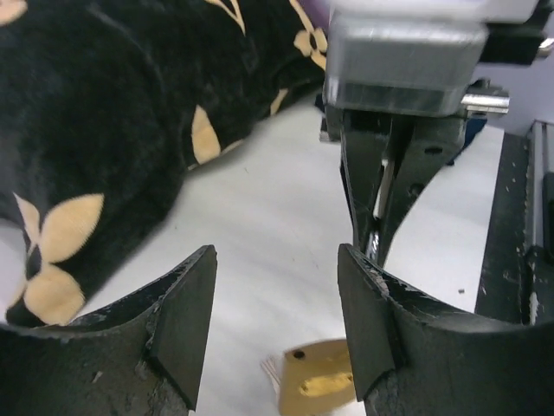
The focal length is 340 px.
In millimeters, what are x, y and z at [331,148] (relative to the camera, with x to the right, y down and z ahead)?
(78, -92, 527)

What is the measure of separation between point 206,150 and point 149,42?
0.432ft

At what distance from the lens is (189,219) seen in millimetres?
390

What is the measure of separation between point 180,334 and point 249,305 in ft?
0.716

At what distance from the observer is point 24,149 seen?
0.287 m

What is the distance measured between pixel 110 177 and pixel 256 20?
32.3cm

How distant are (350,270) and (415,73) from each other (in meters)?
0.067

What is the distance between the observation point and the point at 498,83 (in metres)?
0.633

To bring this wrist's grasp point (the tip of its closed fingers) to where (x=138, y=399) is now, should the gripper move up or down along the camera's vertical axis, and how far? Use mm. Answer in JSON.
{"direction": "down", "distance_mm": 20}

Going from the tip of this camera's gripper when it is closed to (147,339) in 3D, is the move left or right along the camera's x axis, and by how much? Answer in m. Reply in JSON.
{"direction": "left", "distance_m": 0.026}

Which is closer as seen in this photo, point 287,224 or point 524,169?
point 287,224

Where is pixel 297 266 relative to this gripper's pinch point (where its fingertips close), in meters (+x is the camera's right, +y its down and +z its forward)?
(0.018, 0.040, 0.193)

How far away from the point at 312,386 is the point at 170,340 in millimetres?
141

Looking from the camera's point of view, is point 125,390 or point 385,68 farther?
point 385,68

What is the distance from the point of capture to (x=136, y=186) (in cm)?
33.2

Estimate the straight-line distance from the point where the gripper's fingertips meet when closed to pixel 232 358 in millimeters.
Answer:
158

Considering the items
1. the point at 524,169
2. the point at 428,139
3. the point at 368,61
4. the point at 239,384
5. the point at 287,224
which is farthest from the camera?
the point at 524,169

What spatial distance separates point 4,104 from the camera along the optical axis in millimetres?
291

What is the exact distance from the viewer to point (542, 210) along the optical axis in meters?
0.424

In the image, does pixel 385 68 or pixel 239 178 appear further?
pixel 239 178

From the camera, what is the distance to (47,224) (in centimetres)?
27.7

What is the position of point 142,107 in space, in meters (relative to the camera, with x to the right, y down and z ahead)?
(-0.141, -0.100, 0.339)

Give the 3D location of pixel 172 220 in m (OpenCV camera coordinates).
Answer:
(-0.126, 0.015, 0.387)

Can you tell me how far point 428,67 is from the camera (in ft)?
0.298

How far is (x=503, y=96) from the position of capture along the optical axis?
13.9 cm

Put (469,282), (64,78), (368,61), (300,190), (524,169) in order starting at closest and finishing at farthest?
1. (368,61)
2. (64,78)
3. (469,282)
4. (300,190)
5. (524,169)

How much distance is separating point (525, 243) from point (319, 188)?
0.254m
